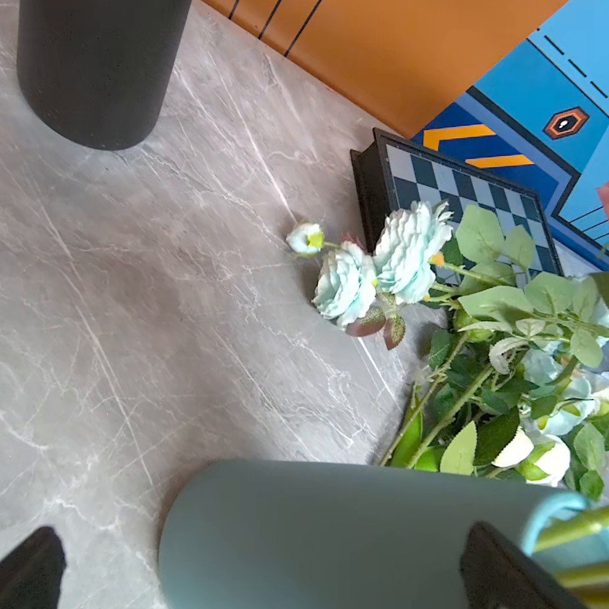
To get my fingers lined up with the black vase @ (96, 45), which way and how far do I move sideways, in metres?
0.098 m left
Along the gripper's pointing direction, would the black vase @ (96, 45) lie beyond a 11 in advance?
no
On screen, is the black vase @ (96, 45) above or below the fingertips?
above
